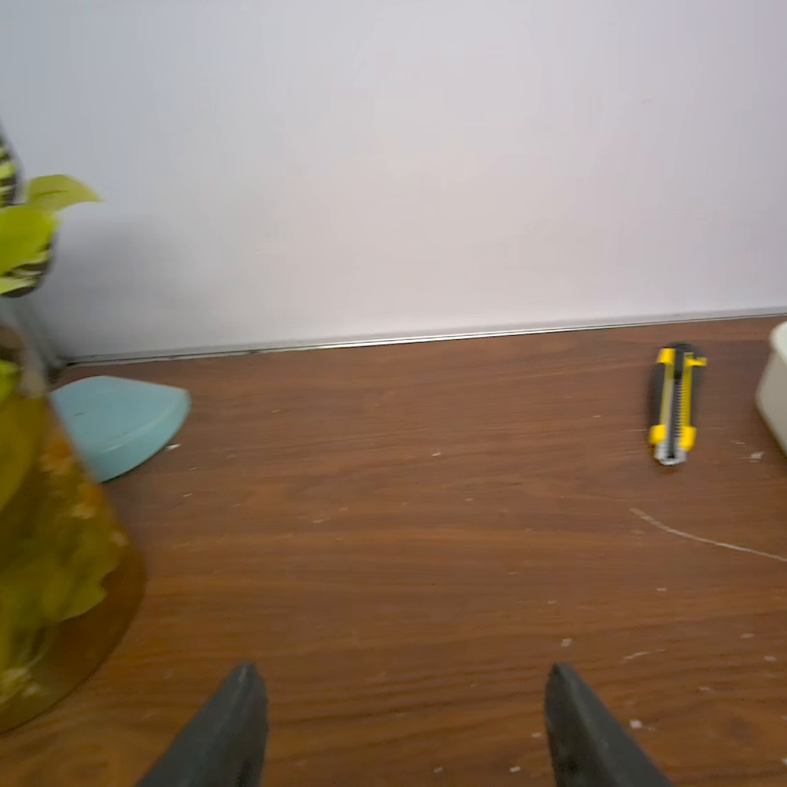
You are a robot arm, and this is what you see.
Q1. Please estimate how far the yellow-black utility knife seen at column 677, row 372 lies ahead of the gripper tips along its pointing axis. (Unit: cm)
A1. Approx. 33.7 centimetres.

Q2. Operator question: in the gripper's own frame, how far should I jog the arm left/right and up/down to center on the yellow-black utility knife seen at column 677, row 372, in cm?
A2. Shift 25.8 centimetres to the right and 8.0 centimetres down.

